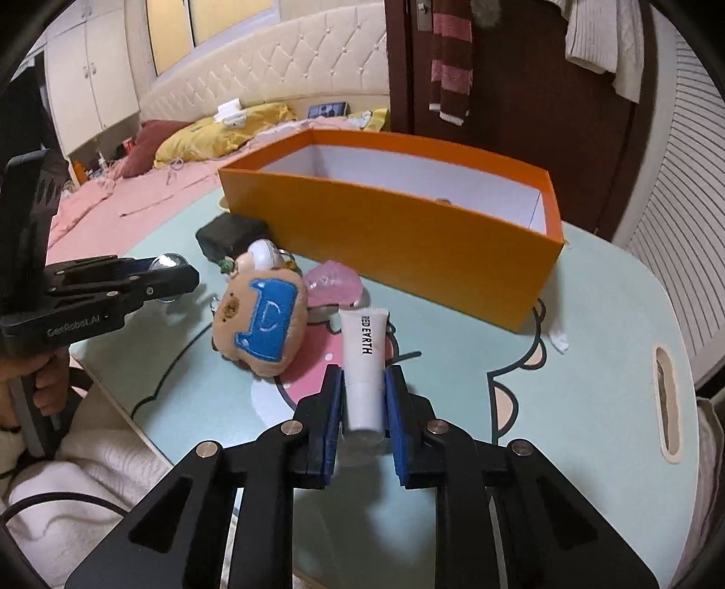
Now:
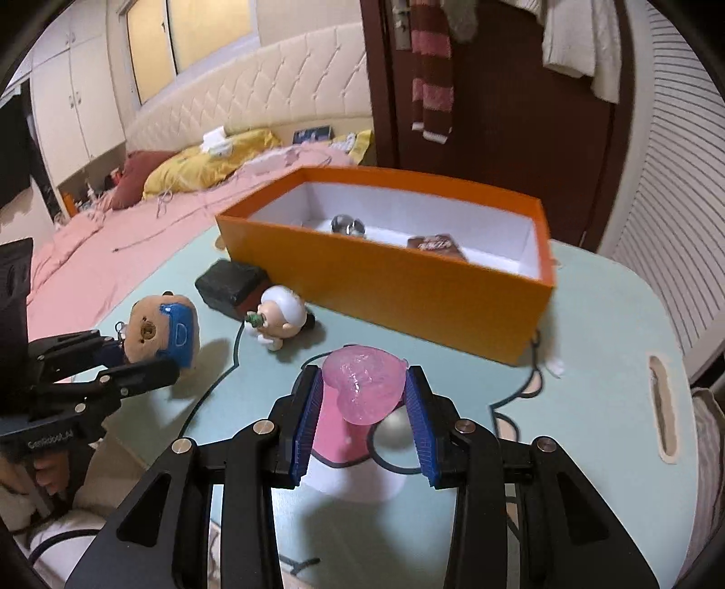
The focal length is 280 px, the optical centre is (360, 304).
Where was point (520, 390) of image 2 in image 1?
[522, 360]
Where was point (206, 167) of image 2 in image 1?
[219, 136]
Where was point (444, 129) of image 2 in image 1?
[461, 111]
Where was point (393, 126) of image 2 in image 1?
[410, 106]
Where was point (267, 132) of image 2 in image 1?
[282, 105]
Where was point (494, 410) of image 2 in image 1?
[493, 379]
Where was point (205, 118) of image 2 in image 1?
[221, 90]
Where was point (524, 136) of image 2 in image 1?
[541, 125]
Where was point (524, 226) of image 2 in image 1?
[532, 198]
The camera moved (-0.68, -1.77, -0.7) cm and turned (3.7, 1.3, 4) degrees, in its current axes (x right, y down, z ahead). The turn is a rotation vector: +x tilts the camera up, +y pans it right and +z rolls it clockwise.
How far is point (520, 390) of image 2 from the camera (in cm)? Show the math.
Match in image 1: (522, 360)
Lens distortion: too large to triangulate
Depth by eye ≈ 14.4 cm
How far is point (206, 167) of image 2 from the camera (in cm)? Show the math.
Match in image 1: (219, 136)
Lens distortion: too large to triangulate
Depth by eye ≈ 70.9 cm
